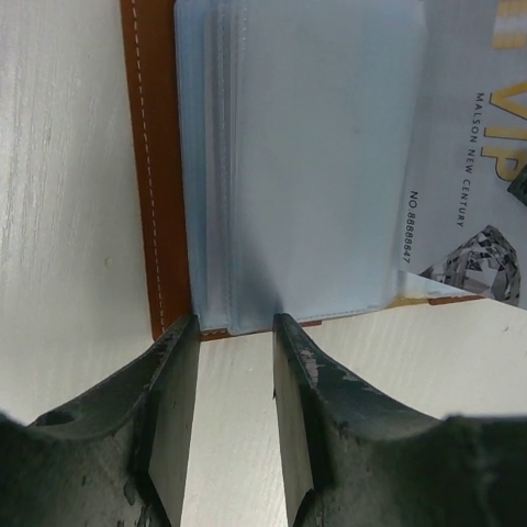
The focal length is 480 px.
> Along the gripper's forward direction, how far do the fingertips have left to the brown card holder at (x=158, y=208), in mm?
17
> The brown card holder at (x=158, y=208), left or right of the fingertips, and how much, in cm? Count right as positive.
-2.1
